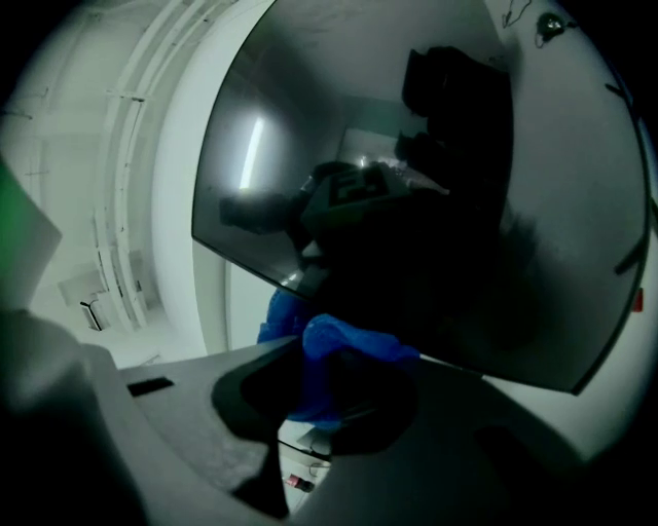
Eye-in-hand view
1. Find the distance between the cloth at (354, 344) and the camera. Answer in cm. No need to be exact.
It's 6cm away.
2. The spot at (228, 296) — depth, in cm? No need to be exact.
I'd estimate 77cm.
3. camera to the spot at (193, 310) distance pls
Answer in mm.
Approximately 698mm.
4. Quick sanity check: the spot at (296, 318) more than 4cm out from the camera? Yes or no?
Yes
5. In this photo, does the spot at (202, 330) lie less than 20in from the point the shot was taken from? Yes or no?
No
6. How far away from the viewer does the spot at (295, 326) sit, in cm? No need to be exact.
Roughly 9cm.
